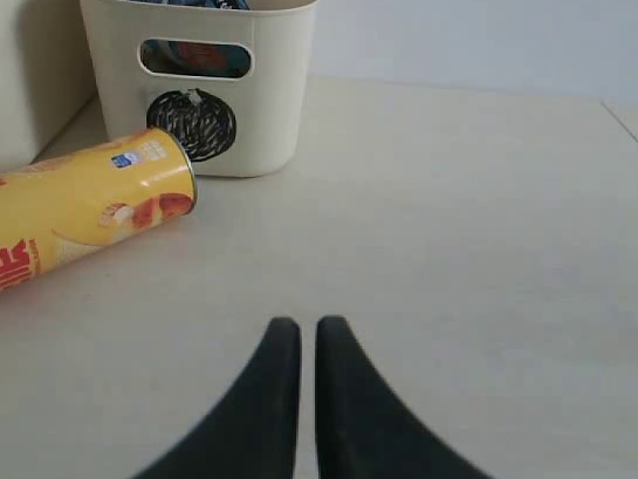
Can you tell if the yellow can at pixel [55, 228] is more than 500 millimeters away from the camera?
No.

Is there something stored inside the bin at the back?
Yes, there is.

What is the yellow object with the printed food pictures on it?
It is a cylindrical can, like the kind chips come in, lying on its side.

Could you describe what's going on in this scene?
A dark two-fingered gripper reaches over a mostly empty, pale tabletop. On the left, a yellow cylindrical container lies on its side near a cream-colored plastic bin with a black scribbled circle on it. Part of another cream-colored object shows at the left edge.

